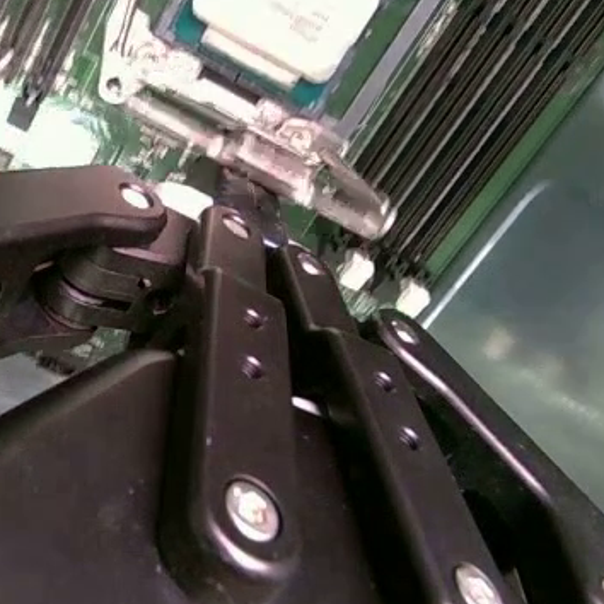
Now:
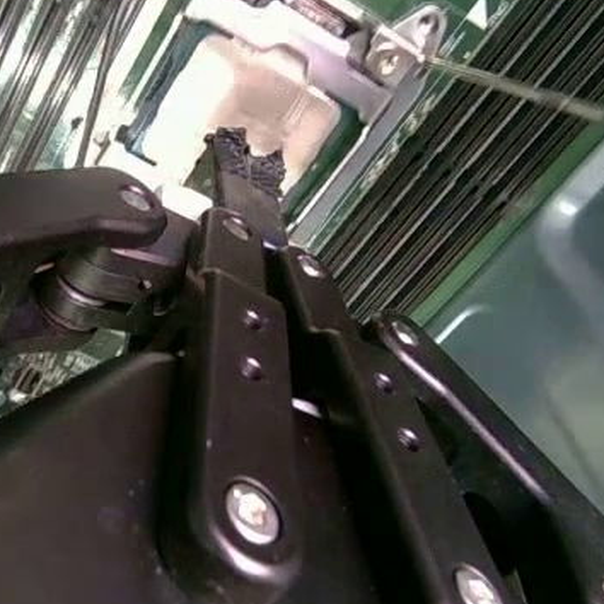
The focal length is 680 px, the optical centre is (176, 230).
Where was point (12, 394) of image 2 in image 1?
hidden
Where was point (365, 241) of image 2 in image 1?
[423, 118]
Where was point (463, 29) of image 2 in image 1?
out of view
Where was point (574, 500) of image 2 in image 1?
on the gripper
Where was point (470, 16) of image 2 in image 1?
out of view
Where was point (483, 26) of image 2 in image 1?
out of view
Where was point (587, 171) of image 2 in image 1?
out of view
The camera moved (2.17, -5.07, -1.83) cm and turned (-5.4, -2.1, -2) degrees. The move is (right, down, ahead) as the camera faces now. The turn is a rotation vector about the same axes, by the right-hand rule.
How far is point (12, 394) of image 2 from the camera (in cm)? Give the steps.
Same point in image 1: hidden, so can't triangulate
Depth by eye ≈ 23.1 cm
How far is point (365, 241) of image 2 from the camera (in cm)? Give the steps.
Same point in image 1: (423, 118)
Lens distortion: small
Corrected for the turn = (423, 118) rotated by (5.4, 2.1, 2) degrees = (462, 58)
Parallax in y = 58 - 241 = -183 px
Pixels from centre = 58 - 230 = -172 px
Depth = (focal length × move down - pixels from centre × move ahead) / parallax = (680 × (-5.07) - (-172) × (-1.83)) / (-183) = (-3447.6 - 314.76) / (-183) = -3762.36 / (-183) = 20.6 cm
